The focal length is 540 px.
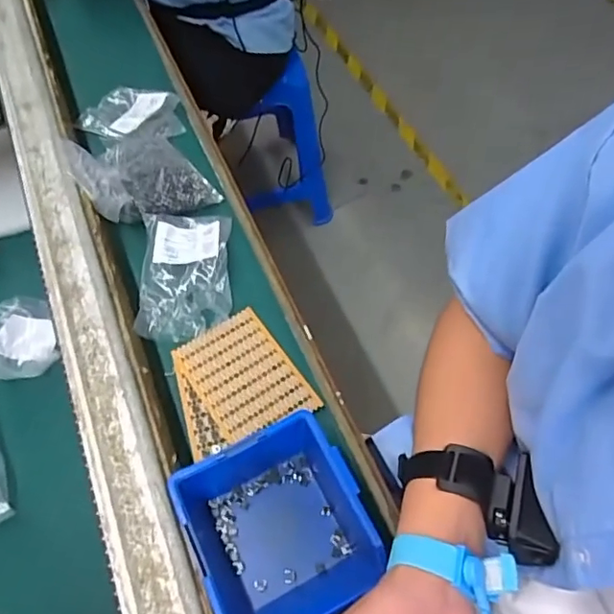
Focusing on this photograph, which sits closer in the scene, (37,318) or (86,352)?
(86,352)

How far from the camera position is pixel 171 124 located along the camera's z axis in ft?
2.195

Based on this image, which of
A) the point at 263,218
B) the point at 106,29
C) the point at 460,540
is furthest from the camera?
the point at 263,218

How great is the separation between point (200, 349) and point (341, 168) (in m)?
1.109

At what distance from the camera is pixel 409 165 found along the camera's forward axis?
1.524 m

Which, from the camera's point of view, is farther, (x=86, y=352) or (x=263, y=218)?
(x=263, y=218)

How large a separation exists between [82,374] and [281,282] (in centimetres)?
20.1

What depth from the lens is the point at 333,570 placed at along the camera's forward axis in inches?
16.56

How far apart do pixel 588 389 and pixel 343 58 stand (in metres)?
1.672

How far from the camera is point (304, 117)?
117.9cm

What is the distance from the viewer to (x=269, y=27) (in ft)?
3.152

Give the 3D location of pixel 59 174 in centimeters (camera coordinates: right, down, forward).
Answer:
(-25.0, -13.4, 54.5)

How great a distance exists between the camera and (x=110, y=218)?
0.548m

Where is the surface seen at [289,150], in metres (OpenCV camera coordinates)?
(-0.052, -0.456, 1.574)

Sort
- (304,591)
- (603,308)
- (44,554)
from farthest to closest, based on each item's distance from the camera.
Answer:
(44,554) → (304,591) → (603,308)

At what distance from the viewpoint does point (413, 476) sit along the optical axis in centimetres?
37.4

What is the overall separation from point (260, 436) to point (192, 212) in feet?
0.932

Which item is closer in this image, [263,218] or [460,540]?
[460,540]

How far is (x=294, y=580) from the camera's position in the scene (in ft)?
1.374

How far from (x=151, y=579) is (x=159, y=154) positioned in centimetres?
41.8

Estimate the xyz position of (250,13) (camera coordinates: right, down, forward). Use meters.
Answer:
(-0.097, -0.508, 0.937)

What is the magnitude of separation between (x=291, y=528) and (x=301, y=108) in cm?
93.9

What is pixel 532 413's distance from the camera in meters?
0.332
